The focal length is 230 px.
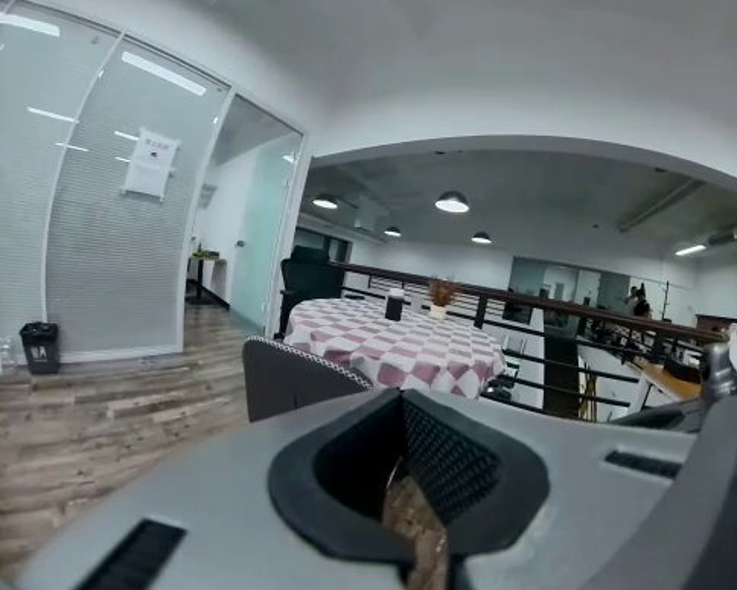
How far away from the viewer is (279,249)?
240.3 cm

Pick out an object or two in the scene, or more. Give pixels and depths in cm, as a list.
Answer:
- table (399,337): 85.3 cm

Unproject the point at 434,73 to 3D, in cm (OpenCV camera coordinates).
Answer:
(55.5, -207.6, 155.6)

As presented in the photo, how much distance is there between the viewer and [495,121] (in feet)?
4.27

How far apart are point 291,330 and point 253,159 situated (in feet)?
9.98

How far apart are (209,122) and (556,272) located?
7.25 metres

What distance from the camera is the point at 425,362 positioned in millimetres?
651

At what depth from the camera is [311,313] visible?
100.6cm

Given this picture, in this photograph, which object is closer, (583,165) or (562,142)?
(562,142)

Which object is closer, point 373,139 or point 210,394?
point 210,394

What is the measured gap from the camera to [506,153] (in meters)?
3.01

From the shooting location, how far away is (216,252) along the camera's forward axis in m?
3.30

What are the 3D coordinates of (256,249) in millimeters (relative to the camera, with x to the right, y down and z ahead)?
(-1338, -526, 2617)

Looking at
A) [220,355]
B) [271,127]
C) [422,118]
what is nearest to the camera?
[422,118]

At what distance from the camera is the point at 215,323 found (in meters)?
2.58

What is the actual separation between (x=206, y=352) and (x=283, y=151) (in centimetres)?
229.1

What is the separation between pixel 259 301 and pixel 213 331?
618 millimetres

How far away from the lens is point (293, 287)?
1.96 m
